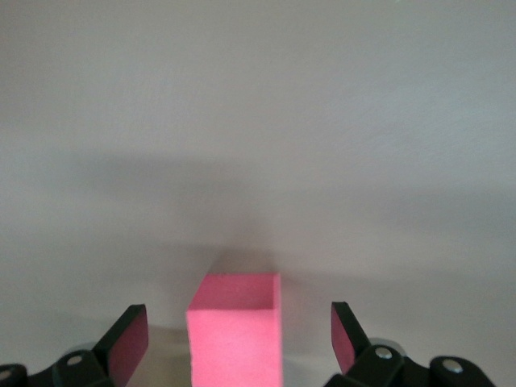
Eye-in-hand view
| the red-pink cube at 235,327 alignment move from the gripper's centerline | Left: 0.5cm; down: 3.3cm. |
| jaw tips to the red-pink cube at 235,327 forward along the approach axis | 3.9cm. |
